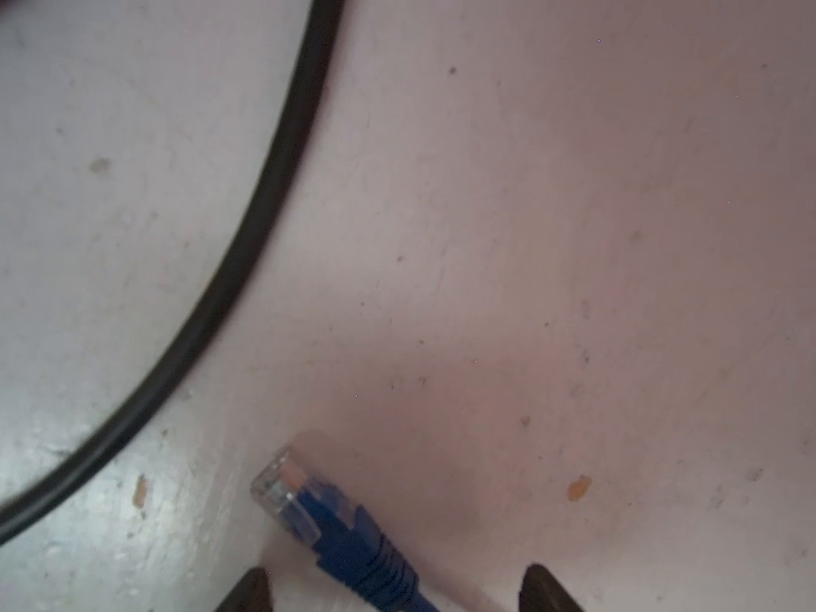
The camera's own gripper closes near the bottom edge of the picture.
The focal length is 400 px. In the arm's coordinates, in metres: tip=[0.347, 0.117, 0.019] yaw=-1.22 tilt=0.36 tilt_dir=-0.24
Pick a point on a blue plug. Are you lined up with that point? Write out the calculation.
Blue plug: pixel (317, 504)
Going straight down, the gripper lands at: (384, 589)
Error right in the image ≈ -0.014 m
Error up in the image ≈ 0.022 m
Image right, in the arm's axes = (cos(yaw), sin(yaw)) = (cos(-1.22), sin(-1.22)) = (0.344, -0.939)
Image up, in the arm's axes = (-sin(yaw), cos(yaw)) = (0.939, 0.344)
Move = error right × image right + error up × image up = -0.014 × (0.344, -0.939) + 0.022 × (0.939, 0.344) = (0.016, 0.021) m
Target = tip + move = (0.347, 0.117) + (0.016, 0.021) = (0.363, 0.138) m
Distance to move = √(0.016² + 0.021²) = 0.026 m
Lined up (within 0.02 m)? 0.026 ≥ 0.02, so no
